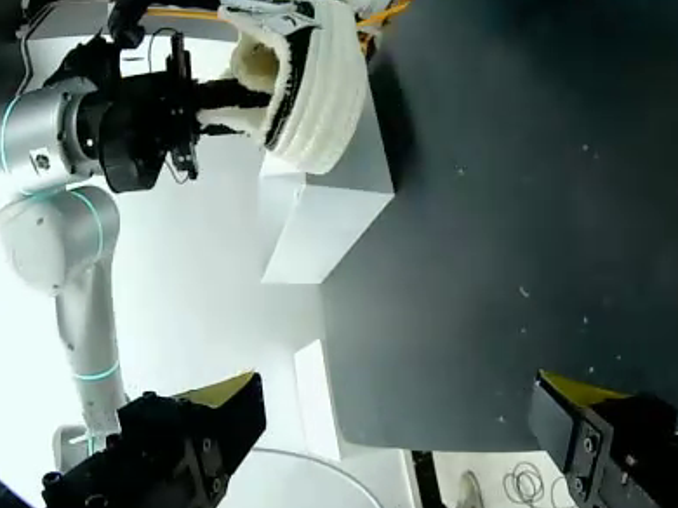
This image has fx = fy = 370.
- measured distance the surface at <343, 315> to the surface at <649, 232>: 587 millimeters
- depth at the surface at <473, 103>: 382 millimeters
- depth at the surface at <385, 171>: 564 millimeters
